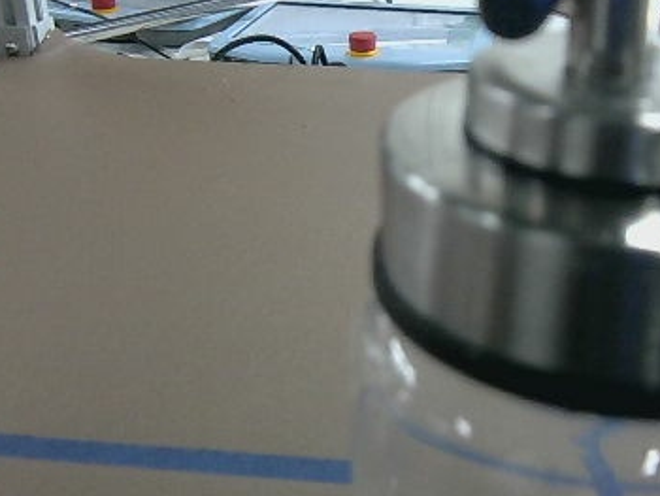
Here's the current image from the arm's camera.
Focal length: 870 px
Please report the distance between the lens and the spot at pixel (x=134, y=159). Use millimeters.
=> 496 mm
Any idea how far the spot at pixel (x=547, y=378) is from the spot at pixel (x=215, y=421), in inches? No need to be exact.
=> 8 in
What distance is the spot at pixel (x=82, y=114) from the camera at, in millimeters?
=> 558 mm
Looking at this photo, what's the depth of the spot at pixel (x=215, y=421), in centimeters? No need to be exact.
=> 30 cm
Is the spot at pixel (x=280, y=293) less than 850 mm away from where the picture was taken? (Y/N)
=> Y
